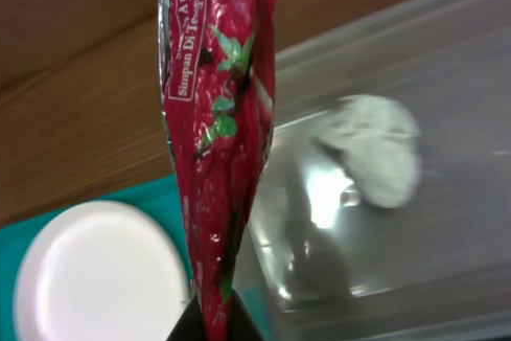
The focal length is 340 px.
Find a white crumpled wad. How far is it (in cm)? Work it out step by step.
Pixel: (370, 152)
Edges: (347, 172), (414, 118)
Apparent size = √((414 − 347)² + (172 − 118)²) = 86 px
Actual size ≈ 7.0 cm
Depth = focal length × actual size ÷ apparent size = 340 × 7.0 ÷ 86 = 27.7 cm
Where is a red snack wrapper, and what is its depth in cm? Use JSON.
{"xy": [218, 152], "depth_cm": 6.8}
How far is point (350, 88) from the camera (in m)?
0.292
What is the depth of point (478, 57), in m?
0.275
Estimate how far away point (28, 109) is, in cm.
40.8
